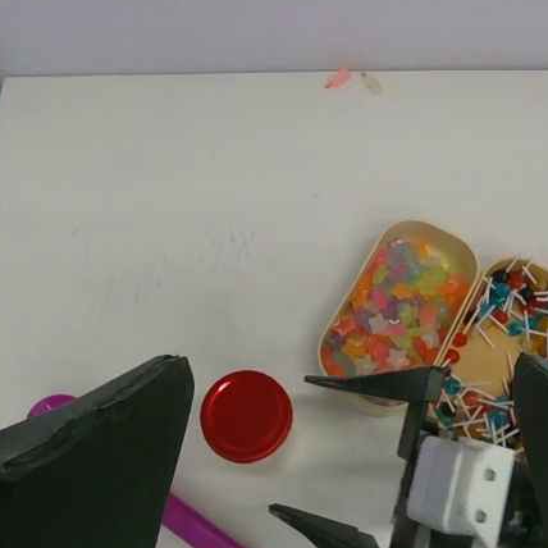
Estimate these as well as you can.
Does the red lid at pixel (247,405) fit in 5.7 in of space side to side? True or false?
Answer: True.
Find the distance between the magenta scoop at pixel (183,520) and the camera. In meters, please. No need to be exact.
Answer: 0.43 m.
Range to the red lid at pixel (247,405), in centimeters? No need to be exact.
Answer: 39 cm.
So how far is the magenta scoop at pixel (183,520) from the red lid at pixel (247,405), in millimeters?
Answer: 124 mm.
